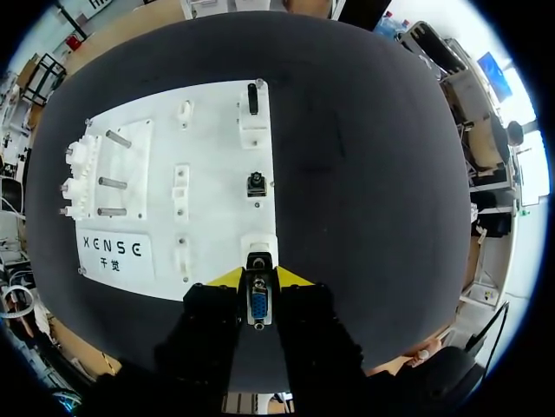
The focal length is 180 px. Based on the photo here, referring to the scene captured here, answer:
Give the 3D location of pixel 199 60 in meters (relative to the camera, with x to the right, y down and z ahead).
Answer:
(-0.097, -0.206, 0.192)

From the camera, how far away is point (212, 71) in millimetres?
192

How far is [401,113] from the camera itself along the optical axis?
0.208 metres

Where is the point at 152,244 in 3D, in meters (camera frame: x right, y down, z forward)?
(-0.126, 0.045, 0.169)

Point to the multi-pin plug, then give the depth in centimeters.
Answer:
(259, 309), 10.8 centimeters

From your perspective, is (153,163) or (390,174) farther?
(390,174)

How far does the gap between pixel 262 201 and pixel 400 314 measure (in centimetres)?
27.8

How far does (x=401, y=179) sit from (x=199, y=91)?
28.3 cm

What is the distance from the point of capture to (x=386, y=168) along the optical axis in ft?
0.655

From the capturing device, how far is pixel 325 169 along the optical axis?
7.63 inches

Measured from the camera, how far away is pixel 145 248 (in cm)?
16.7

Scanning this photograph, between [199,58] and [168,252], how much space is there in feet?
0.866

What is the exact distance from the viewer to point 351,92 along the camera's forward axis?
0.203 meters

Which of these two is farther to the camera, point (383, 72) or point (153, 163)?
point (383, 72)

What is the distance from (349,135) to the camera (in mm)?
198

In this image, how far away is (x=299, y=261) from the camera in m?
0.187

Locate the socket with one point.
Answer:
[259, 249]

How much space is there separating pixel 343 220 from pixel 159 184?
0.205m
